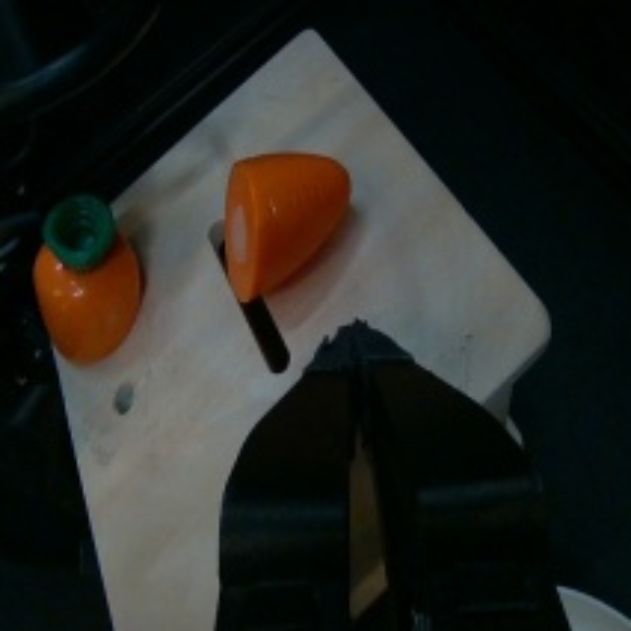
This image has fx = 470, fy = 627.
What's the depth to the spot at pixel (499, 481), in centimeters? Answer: Estimated at 7.4 cm.
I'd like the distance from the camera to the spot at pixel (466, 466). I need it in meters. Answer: It's 0.078 m away.
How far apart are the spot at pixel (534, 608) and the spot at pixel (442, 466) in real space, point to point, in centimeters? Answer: About 2.0 cm, straight-line.
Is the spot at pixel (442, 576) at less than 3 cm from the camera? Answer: no
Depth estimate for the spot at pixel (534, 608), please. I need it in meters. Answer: It's roughly 0.068 m from the lens.
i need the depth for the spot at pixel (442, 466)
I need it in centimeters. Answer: The depth is 7.8 cm.
